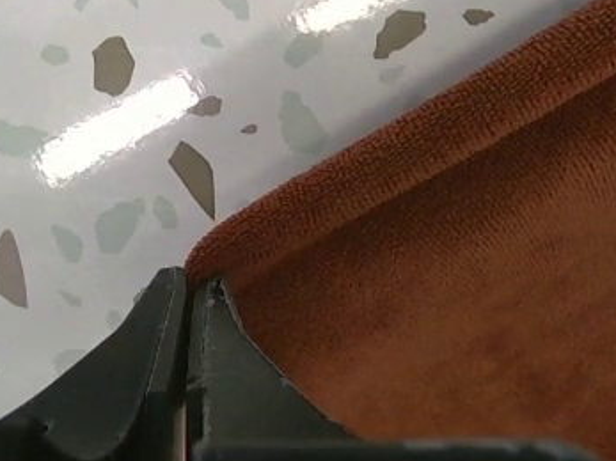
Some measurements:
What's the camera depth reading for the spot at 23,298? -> 23.4 centimetres.
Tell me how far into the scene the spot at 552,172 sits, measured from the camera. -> 20.2 centimetres.
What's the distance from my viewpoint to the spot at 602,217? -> 21.4 centimetres.
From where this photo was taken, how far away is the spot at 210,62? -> 21.5 centimetres.
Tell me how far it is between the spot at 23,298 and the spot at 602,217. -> 18.8 centimetres.
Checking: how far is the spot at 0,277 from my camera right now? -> 23.2 centimetres.
